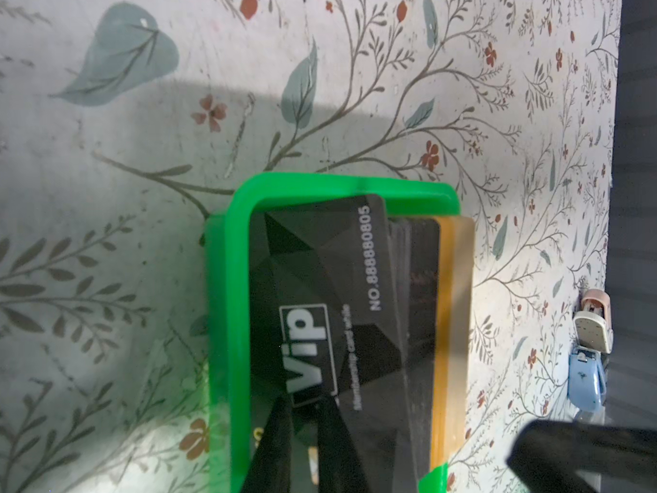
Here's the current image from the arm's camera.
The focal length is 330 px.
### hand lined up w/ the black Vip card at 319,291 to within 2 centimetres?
nope

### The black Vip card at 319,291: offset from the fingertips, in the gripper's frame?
0.6 centimetres to the right, 3.3 centimetres up and 1.2 centimetres forward

